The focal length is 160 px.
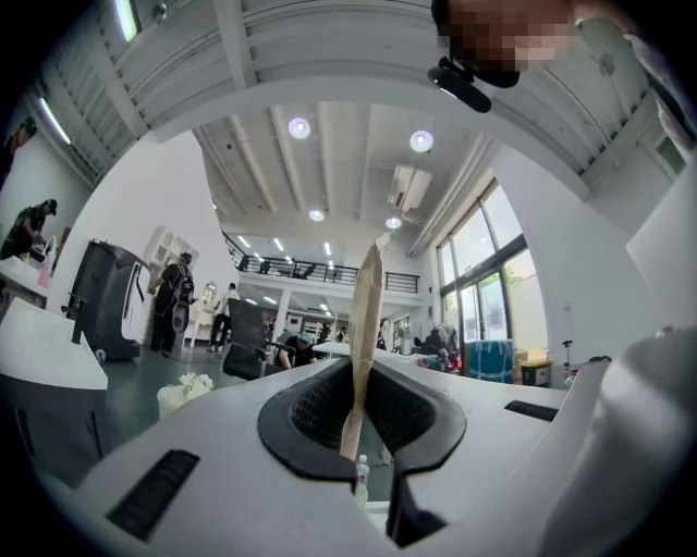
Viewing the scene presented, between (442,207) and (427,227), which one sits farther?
(427,227)

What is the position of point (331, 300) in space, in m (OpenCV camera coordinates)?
(-0.881, 1.019, 7.012)

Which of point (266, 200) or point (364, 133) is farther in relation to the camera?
point (266, 200)

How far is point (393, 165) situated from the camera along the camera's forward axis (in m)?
4.47

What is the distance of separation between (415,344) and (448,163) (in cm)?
564.5

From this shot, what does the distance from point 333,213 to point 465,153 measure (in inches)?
208.45

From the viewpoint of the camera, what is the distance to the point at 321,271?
22.256 feet

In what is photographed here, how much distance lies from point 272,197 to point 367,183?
410.1 cm

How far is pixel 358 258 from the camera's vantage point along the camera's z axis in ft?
21.54

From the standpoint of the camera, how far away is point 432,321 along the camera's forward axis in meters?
4.84

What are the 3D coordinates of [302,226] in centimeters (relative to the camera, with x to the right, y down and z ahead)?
(-217.3, -220.0, 687.1)

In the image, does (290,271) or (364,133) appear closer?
(364,133)

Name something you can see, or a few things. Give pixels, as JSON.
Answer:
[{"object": "pack", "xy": [365, 327]}]

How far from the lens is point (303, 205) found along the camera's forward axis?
6.58 m

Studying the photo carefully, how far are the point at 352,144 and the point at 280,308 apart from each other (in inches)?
231.56

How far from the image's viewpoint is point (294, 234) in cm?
675.7

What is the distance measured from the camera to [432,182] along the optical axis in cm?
462.3

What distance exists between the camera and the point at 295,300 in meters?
7.26
